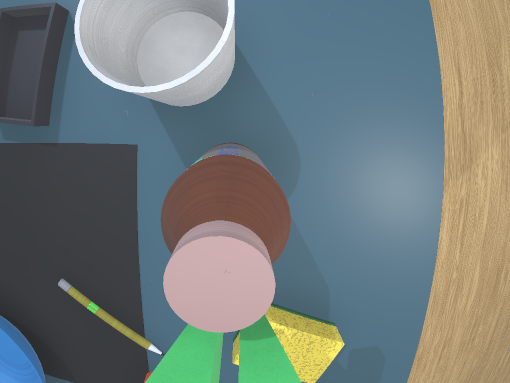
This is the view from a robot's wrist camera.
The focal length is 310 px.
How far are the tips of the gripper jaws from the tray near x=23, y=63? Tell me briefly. approx 286 millimetres
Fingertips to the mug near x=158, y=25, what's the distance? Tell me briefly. 224 millimetres.
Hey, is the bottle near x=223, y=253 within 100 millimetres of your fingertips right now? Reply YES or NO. YES
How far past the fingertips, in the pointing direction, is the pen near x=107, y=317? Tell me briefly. Around 116 millimetres forward.
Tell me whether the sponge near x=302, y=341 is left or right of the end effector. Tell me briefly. Right!
